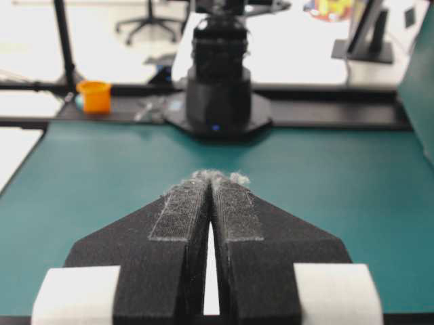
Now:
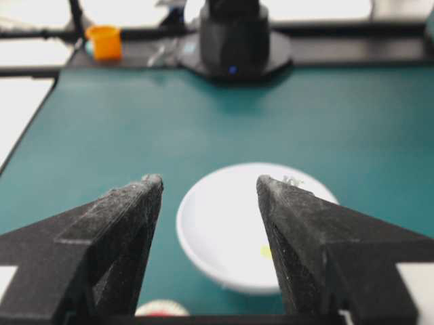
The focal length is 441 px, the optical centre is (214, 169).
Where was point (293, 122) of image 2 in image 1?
[272, 179]
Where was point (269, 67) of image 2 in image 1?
[250, 126]
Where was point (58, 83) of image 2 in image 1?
[47, 134]
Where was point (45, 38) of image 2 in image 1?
[37, 91]
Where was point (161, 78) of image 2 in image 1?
[147, 132]
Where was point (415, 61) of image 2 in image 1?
[386, 126]
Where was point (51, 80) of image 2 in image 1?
[40, 131]
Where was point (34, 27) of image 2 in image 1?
[26, 80]
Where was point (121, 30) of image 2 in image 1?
[111, 87]
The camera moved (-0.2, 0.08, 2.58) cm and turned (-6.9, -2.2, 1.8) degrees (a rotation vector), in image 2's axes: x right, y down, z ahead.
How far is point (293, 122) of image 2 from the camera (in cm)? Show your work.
In image 1: (272, 179)
Lens distortion: small
With the camera's turn undone = (272, 179) rotated by (6.9, 2.2, -1.8) degrees = (289, 124)
Shift in x = 289 − 293 = -4 px, too small to triangulate
Depth ≈ 66.4 cm
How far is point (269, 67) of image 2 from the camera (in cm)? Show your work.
In image 1: (250, 126)
Lens distortion: small
With the camera's turn undone = (250, 126) rotated by (6.9, 2.2, -1.8) degrees = (266, 70)
Shift in x = 266 − 269 = -3 px, too small to triangulate
Depth ≈ 76.3 cm
